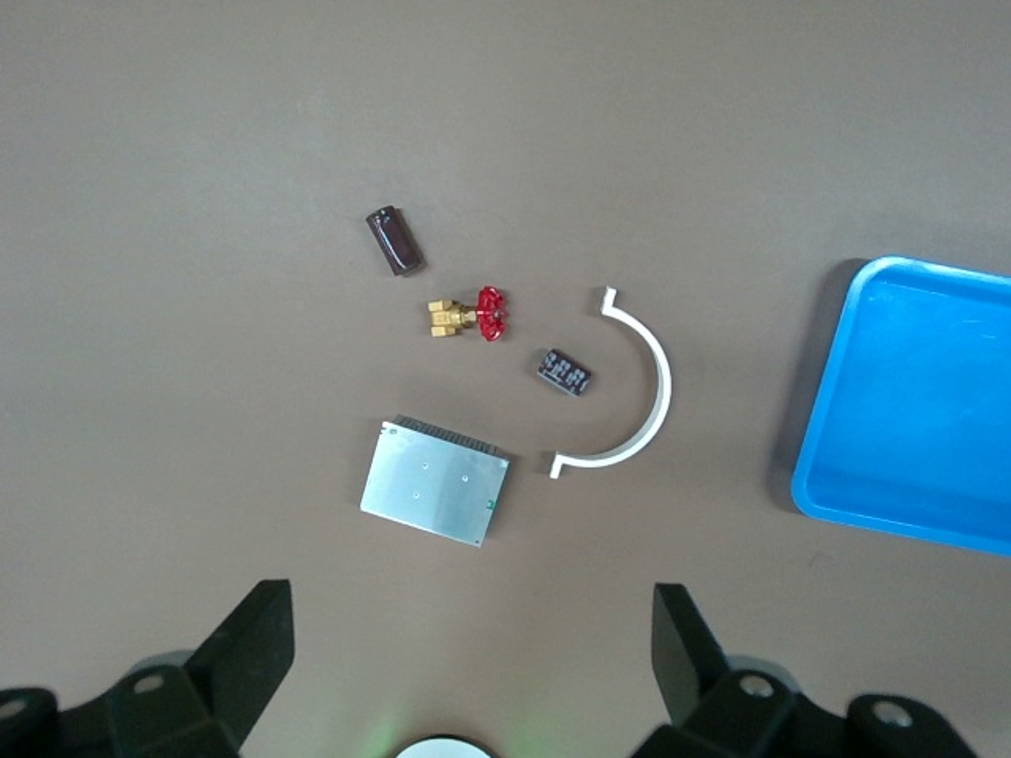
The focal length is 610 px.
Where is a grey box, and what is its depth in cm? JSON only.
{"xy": [436, 477], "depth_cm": 61.2}
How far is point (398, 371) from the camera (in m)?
0.631
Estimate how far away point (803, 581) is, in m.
0.657
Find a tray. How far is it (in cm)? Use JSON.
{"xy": [907, 441], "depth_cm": 61.9}
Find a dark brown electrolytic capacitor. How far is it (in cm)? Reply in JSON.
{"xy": [387, 225], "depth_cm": 58.2}
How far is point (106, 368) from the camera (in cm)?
64.2
